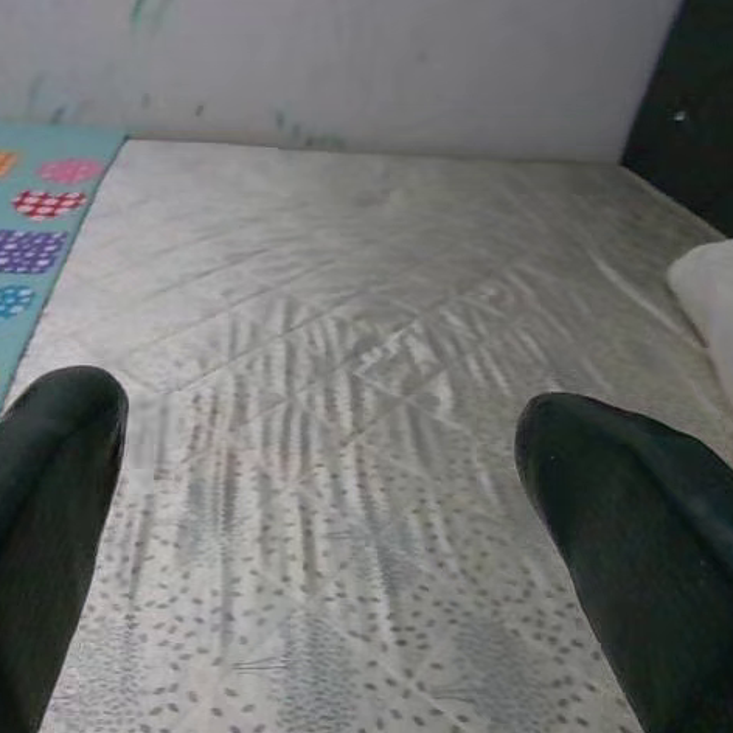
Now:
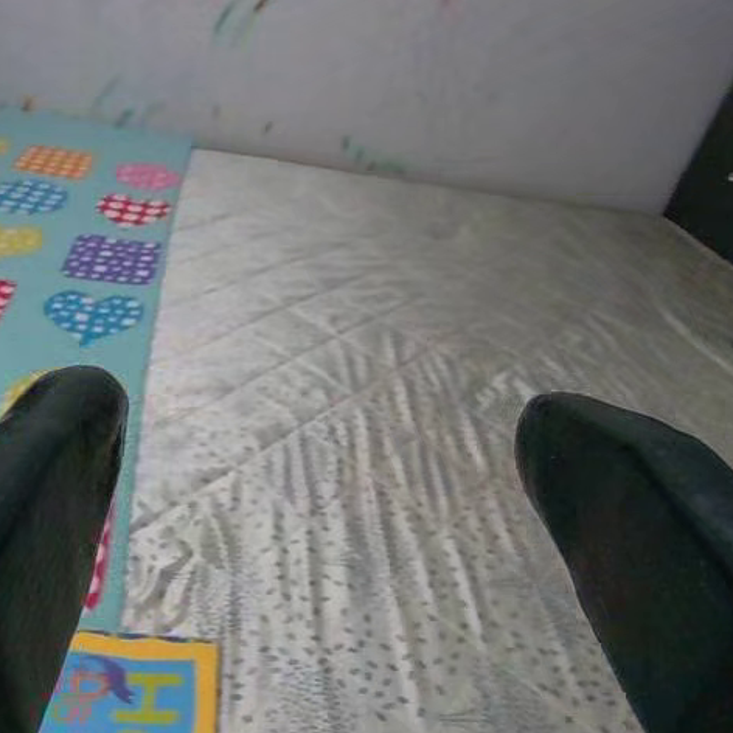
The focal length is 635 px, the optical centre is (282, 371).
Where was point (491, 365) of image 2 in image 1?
[386, 325]
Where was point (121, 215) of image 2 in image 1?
[35, 209]
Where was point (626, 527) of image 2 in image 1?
on the gripper
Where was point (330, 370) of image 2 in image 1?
[211, 341]
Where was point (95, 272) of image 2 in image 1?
out of view
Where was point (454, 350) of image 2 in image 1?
[349, 312]
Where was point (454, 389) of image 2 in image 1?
[339, 350]
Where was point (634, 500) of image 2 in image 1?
on the gripper
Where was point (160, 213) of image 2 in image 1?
[75, 204]
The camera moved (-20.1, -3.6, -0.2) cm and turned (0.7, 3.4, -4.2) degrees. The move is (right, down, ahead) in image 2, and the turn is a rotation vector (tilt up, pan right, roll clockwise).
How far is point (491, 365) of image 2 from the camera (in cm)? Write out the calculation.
In image 1: (386, 325)
Lens distortion: small
Corrected for the turn = (386, 325) rotated by (-0.7, -3.4, 4.2) degrees = (350, 339)
Parallax in x = 350 - 491 = -141 px
Pixels from centre = 350 - 282 = 68 px
Depth = (focal length · move right - pixels from centre · move ahead) / parallax = (635 · (-20.1) - 68 · (-0.2)) / (-141) = (-12763.5 - (-13.6)) / (-141) = -12749.9 / (-141) = 90.4 cm
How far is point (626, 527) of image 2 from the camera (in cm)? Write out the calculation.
In image 1: it moves with the camera, so can't triangulate
Depth by eye ≈ 7.7 cm
